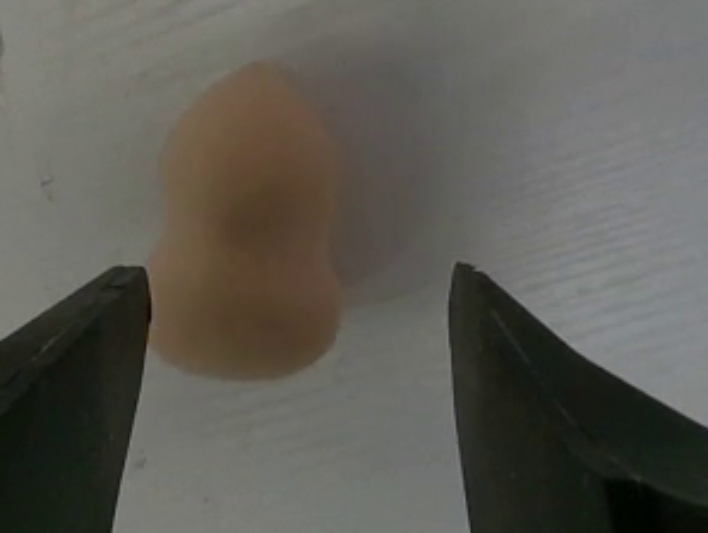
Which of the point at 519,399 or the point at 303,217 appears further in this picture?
the point at 303,217

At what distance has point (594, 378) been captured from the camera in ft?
0.33

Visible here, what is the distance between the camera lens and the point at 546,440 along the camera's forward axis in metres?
0.09

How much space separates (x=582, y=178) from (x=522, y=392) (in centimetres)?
9.8

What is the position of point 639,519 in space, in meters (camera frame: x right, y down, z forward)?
(0.018, 0.016, 0.062)

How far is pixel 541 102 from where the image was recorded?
0.18 metres

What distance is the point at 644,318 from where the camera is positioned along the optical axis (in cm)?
19.6

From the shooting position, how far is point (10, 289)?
0.20 meters

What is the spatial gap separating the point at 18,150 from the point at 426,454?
0.11 meters

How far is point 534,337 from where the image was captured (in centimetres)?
11.4

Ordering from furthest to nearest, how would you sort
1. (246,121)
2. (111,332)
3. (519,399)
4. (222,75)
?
(222,75), (246,121), (111,332), (519,399)

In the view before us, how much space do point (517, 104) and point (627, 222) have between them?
1.30 inches

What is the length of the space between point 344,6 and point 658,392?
0.10 meters

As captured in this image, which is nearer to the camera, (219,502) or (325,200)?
(325,200)

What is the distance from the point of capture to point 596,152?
7.28 inches

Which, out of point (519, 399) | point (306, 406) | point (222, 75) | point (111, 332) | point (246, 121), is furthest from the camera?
point (306, 406)

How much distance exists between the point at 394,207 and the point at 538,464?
0.343ft

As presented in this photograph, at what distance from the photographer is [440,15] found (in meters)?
0.18

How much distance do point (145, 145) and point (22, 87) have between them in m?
0.03

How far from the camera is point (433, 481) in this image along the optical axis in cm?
21.1

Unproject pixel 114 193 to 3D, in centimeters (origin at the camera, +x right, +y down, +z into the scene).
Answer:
(-4.9, -1.5, 19.2)

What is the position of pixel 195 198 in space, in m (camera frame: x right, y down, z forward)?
(-0.027, -0.012, 0.162)

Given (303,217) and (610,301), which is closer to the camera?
(303,217)
